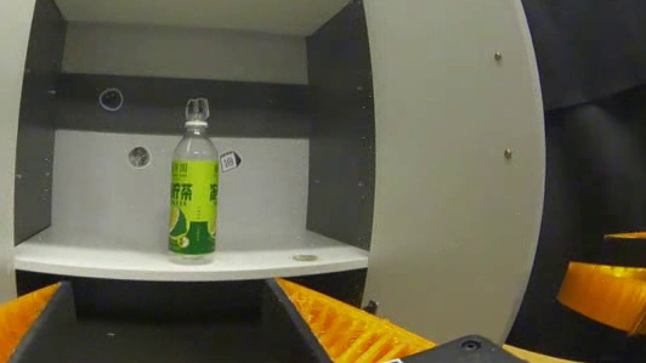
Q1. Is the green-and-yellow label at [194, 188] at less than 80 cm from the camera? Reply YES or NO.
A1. YES

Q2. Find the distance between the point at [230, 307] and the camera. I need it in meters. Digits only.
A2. 0.716

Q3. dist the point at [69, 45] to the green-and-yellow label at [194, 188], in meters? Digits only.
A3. 0.411

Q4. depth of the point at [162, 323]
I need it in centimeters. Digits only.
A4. 63.8

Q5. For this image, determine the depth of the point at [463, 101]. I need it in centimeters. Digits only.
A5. 37.3

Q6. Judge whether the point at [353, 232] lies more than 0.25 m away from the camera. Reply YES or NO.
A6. YES

